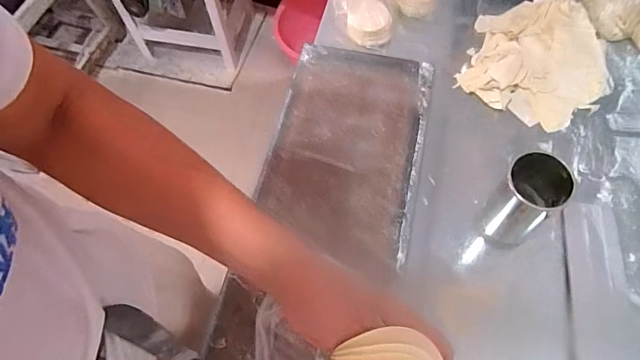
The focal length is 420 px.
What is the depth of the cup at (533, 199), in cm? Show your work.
Endpoints: (556, 157), (497, 246)
Real size ≈ 16.4 cm
Size in the image = √((556 − 497)² + (246 − 157)²) = 107 px
Distance = focal length × real size ÷ size in the image = 420 × 16.4 ÷ 107 = 64.4 cm
